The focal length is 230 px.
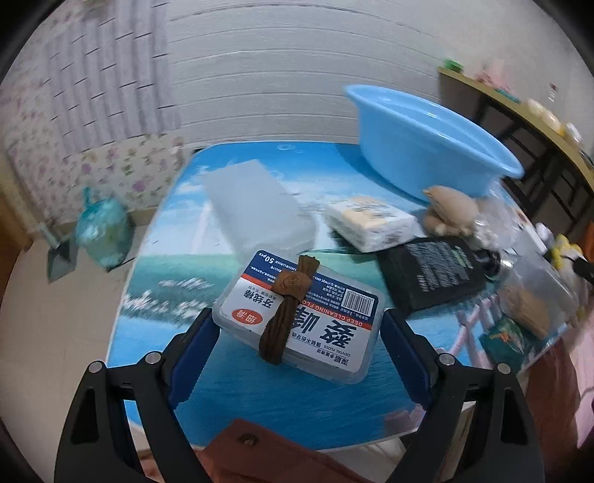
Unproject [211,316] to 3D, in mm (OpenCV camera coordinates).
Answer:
(-41, 32, 99)

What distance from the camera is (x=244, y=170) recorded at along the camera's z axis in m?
0.201

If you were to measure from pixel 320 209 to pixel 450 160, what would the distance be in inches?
5.34

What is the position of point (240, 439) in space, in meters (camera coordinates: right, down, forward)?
(-0.030, 0.099, 0.085)

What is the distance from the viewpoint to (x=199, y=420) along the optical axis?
0.095 metres

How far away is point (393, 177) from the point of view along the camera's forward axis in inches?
9.20

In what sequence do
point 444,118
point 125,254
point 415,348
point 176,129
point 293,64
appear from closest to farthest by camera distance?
1. point 415,348
2. point 444,118
3. point 293,64
4. point 176,129
5. point 125,254

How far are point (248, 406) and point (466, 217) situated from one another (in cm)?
22.6

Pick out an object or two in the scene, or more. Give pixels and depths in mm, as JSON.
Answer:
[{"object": "dental floss box", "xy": [297, 316], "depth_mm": 102}]

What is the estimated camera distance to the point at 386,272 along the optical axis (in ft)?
0.519

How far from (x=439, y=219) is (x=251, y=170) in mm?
183

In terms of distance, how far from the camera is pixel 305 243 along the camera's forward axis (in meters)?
0.170

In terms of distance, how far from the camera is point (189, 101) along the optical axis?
56.0 cm

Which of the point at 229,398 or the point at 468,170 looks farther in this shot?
the point at 468,170

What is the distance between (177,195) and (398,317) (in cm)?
24.0

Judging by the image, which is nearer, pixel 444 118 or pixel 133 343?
pixel 133 343

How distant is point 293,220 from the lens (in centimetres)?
15.9

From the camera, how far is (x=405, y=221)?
15.0 centimetres
